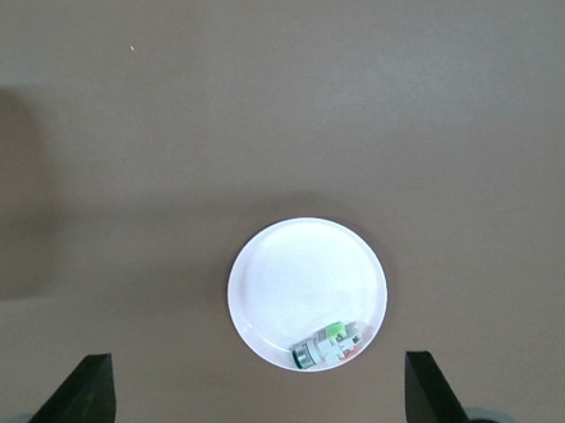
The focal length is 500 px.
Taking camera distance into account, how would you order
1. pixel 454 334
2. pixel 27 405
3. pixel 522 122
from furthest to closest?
pixel 27 405, pixel 454 334, pixel 522 122

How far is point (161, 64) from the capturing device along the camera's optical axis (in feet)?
1.85

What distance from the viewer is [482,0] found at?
0.53 meters

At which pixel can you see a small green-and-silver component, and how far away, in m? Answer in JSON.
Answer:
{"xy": [327, 348], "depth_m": 0.570}

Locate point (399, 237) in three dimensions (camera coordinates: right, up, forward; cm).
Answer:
(13.7, -3.0, 58.2)

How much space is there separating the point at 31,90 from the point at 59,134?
0.06 m

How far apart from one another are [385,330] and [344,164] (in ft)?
0.68

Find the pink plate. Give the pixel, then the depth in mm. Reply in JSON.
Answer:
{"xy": [283, 289], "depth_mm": 594}

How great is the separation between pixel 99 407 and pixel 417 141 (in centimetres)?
48.7

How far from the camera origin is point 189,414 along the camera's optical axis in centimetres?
63.1

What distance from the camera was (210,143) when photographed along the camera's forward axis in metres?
0.58

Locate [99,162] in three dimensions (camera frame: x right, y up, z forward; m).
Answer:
(-0.217, 0.058, 0.586)

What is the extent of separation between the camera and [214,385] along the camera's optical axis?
2.043 ft

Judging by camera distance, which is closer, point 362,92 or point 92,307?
point 362,92

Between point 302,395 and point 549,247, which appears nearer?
point 549,247

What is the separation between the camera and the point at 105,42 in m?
0.56

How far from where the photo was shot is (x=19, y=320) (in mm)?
622

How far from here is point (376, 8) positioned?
0.54 metres

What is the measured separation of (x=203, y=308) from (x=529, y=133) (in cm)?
43.4
